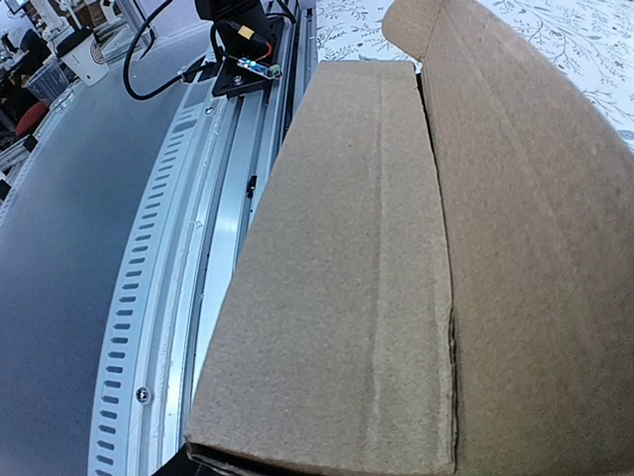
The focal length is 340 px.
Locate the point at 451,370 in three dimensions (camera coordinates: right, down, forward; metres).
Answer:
(0.025, 0.025, 0.056)

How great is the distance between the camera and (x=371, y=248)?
7.6 cm

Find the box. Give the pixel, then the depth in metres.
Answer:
[395,249], 0.075 metres

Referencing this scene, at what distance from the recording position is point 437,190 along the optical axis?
0.087 m

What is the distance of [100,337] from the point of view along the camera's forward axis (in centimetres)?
21.5

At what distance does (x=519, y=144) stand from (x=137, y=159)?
35.9cm

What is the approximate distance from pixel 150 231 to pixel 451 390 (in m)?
0.265

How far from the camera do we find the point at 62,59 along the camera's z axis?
0.453m

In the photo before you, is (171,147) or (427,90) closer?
(427,90)

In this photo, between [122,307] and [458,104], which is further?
[122,307]

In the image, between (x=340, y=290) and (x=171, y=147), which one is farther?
(x=171, y=147)

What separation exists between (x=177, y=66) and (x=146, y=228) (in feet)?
1.004

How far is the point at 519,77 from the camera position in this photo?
2.55 inches

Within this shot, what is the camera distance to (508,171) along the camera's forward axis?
0.205 feet

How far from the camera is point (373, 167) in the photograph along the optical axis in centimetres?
9.6

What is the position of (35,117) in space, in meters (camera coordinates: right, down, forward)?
(-0.602, -0.251, 0.511)

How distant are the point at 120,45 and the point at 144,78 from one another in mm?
356

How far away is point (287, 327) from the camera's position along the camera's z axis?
0.064 metres
